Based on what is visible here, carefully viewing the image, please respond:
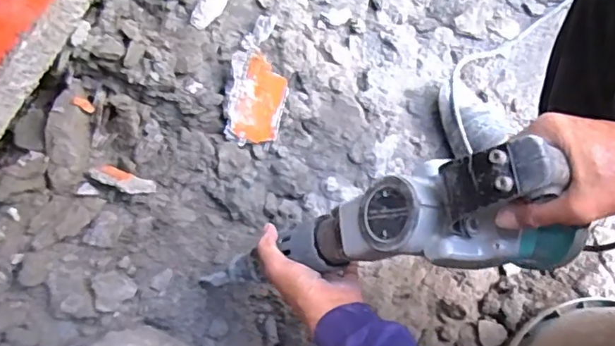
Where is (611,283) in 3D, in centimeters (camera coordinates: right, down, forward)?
(46.1, 16.8, 81.2)

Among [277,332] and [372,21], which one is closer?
[277,332]

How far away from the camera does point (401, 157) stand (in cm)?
78.4

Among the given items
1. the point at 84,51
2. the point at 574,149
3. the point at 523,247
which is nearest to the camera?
the point at 574,149

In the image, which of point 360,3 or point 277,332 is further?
point 360,3

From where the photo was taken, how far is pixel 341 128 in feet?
2.641

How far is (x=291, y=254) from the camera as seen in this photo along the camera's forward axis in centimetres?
57.0

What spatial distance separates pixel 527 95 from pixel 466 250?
0.579m

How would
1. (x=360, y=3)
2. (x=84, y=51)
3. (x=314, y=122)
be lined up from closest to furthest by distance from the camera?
(x=84, y=51)
(x=314, y=122)
(x=360, y=3)

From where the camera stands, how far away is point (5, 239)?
0.722 m

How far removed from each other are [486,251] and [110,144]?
54.0 centimetres

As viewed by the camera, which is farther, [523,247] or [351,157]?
[351,157]

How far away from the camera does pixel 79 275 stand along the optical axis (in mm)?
710

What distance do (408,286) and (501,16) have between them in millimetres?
556

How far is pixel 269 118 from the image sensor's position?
0.781 m

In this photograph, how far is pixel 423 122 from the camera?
824mm

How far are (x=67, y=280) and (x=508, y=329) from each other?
622 mm

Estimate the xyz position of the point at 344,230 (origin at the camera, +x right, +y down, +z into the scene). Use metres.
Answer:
(0.035, 0.054, 0.507)

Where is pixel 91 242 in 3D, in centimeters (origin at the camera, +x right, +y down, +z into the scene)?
(-28.7, 9.3, 71.5)

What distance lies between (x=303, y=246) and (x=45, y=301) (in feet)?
1.285

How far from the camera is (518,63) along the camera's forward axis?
968mm

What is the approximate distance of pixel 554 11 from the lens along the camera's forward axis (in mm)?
1022

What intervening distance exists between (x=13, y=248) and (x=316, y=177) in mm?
426
